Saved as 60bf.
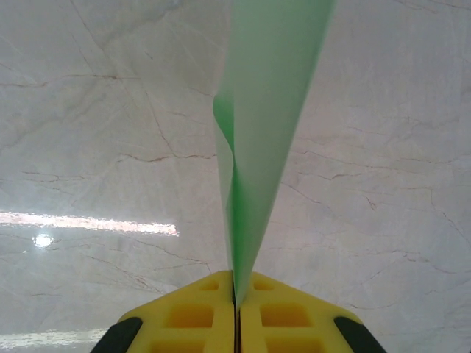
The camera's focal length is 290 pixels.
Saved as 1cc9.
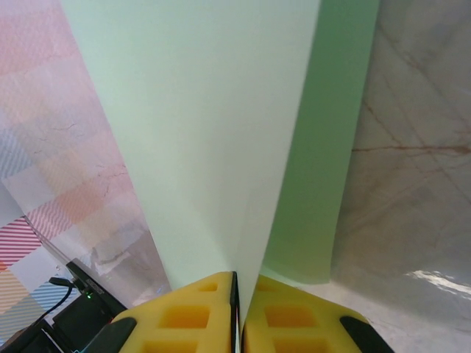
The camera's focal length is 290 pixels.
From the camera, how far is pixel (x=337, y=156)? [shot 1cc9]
66 millimetres

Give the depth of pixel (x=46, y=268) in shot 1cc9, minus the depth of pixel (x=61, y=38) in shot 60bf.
514 millimetres

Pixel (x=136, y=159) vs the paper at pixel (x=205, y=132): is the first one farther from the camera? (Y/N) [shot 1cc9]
Y

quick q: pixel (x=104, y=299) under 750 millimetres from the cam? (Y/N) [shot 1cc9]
Y

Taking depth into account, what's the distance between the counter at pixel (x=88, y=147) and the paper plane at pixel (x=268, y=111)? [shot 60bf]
109 millimetres

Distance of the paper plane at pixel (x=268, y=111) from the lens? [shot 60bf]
141 millimetres

